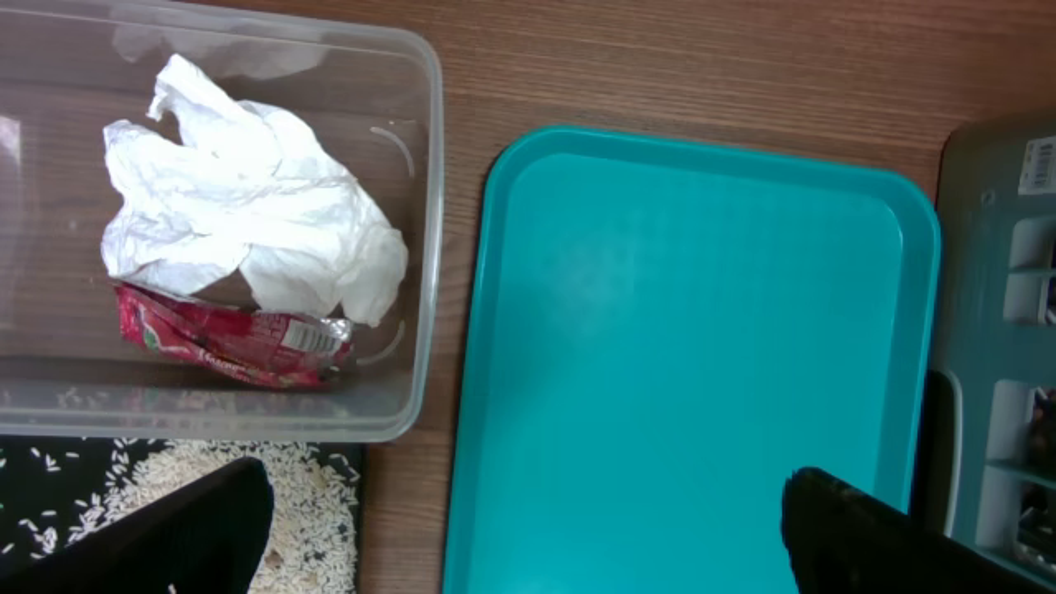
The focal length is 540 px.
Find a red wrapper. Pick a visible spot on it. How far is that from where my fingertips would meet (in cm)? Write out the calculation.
Where the fingertips would meet: pixel (524, 488), depth ≈ 9.5 cm
Red wrapper: pixel (269, 348), depth ≈ 30.8 cm
Forward = object depth - fingertip depth = 30.8 - 9.5 = 21.3 cm
Right of the fingertips ≈ -14.9 cm
Down from the fingertips ≈ -0.5 cm
Straight-line distance = sqrt(forward^2 + right^2 + down^2) = sqrt(21.3^2 + (-14.9)^2 + (-0.5)^2) = 26.0 cm
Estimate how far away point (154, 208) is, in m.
0.300
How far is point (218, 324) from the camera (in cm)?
30.4
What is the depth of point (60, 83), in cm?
30.5
